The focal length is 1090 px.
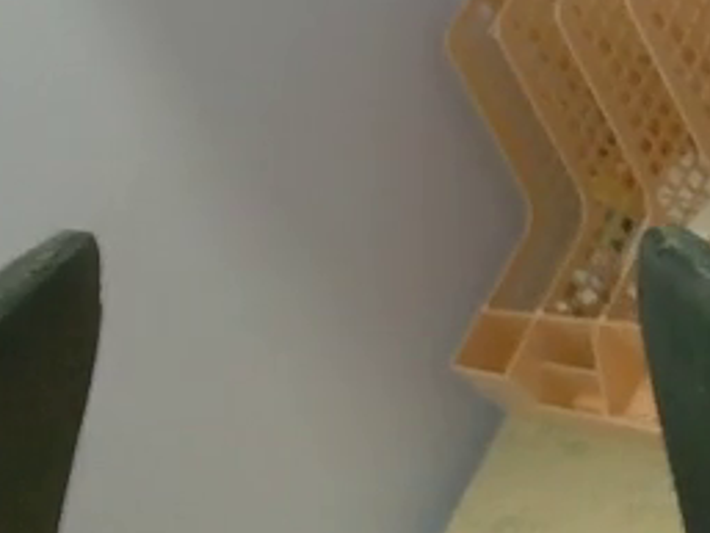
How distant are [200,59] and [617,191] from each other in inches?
15.88

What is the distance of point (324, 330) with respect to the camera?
100.7 cm

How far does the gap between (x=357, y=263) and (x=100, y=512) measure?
31.0 centimetres

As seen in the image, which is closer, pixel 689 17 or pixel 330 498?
pixel 689 17

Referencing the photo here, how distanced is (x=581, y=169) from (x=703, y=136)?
17.2 cm

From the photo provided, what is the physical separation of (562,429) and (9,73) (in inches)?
22.25

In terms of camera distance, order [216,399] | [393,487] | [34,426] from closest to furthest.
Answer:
[34,426] < [216,399] < [393,487]

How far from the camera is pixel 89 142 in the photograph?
2.939ft

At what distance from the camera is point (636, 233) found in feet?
3.340

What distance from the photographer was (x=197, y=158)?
94.3 cm

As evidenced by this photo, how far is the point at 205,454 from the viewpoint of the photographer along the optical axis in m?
0.954

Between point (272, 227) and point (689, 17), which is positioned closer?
point (689, 17)

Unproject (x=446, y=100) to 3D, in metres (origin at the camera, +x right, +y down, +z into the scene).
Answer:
(0.091, -0.166, 1.070)

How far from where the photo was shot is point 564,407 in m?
0.961

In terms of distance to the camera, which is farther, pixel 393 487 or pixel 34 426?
pixel 393 487

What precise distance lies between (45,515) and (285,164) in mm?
864

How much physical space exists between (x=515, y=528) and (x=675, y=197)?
0.329 m

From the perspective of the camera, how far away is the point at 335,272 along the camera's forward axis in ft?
3.319

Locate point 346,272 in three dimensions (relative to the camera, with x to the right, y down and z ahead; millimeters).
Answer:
(-8, 3, 1018)

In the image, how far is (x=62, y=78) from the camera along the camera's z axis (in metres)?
0.883

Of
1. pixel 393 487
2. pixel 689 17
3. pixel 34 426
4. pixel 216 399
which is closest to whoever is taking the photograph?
pixel 34 426

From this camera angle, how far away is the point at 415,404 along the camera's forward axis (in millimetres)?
1053

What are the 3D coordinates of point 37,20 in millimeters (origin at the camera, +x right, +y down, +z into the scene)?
(-259, -200, 870)
